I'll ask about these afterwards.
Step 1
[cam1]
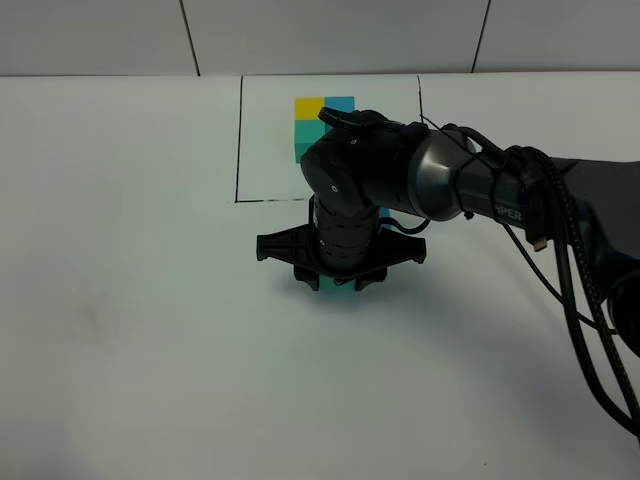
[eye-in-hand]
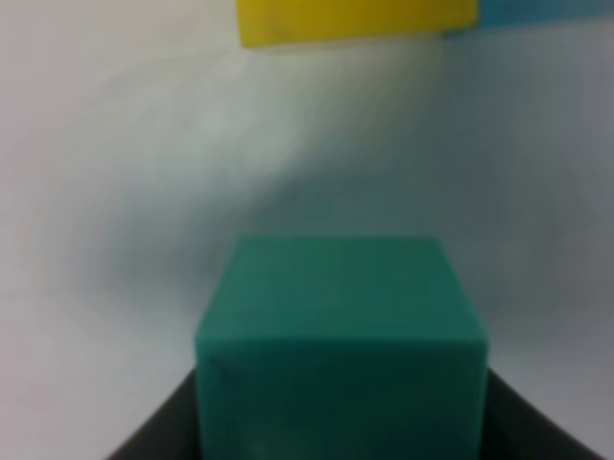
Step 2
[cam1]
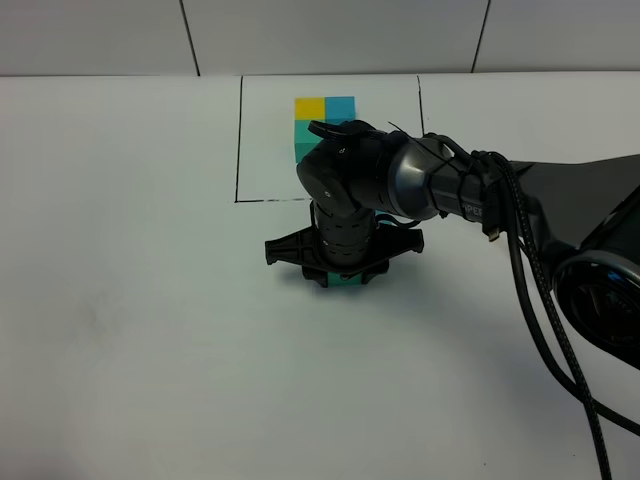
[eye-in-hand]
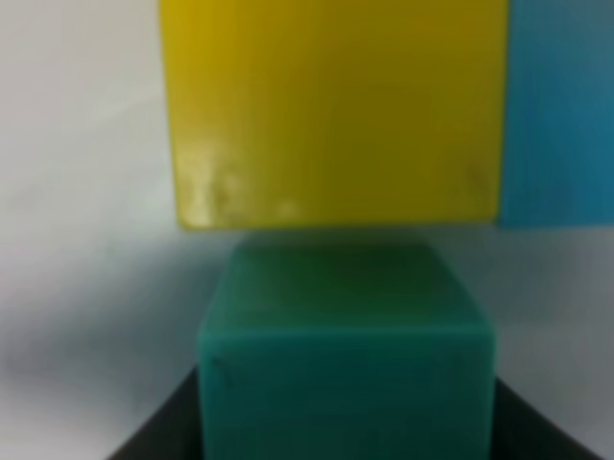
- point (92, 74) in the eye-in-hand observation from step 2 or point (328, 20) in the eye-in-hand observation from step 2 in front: point (328, 20) in the eye-in-hand observation from step 2
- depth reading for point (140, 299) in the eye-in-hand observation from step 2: 5 in
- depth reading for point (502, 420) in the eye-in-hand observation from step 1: 4 in
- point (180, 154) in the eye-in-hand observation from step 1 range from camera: 6 in
